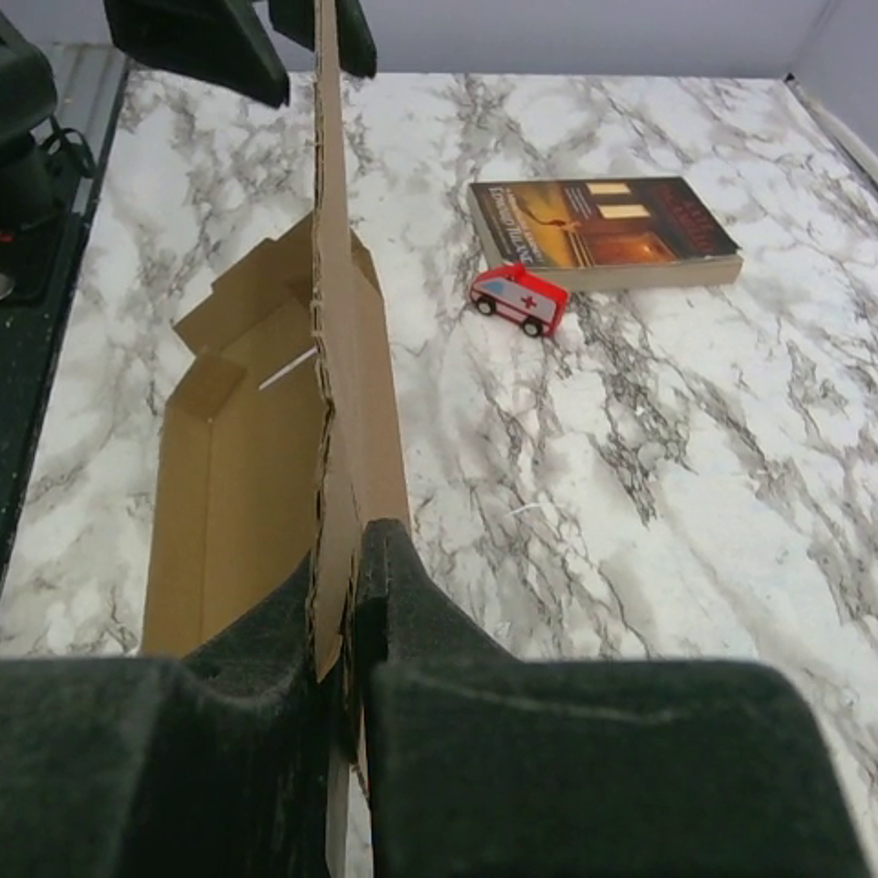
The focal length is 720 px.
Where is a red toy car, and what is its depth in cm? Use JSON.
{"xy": [518, 299], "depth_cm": 51.8}
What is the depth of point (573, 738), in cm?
3.2
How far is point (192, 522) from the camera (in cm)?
35.6
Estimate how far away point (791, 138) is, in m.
0.72
